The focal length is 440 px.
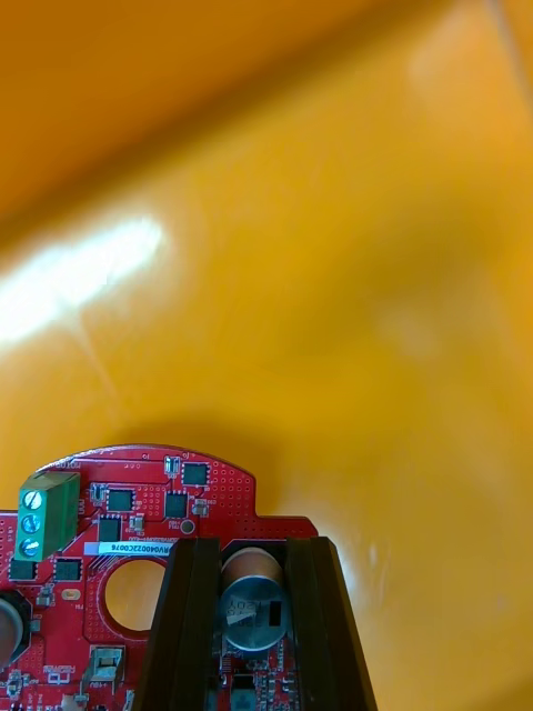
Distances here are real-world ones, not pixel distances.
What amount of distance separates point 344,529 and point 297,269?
0.086 metres

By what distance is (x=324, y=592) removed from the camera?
0.086 metres

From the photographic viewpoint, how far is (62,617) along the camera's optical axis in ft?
0.353

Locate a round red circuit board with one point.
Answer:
(133, 511)

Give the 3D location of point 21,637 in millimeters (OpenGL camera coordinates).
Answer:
(-57, -71, -105)

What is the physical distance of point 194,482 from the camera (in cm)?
11.1

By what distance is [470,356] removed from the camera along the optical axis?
0.136m

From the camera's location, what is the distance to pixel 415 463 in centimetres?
14.2

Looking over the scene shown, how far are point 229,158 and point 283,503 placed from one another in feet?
0.350

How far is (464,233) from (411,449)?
6.9 cm

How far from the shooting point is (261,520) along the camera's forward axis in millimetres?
112

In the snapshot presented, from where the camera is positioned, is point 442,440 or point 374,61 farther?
point 442,440

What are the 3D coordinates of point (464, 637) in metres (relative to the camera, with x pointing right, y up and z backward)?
(0.074, -0.104, -0.153)

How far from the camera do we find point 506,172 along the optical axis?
12.8 centimetres

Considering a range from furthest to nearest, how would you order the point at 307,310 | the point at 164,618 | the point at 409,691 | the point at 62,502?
the point at 409,691, the point at 307,310, the point at 62,502, the point at 164,618

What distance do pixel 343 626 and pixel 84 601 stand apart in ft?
0.220

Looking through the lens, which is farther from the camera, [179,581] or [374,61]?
[374,61]

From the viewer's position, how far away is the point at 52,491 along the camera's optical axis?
0.322 feet
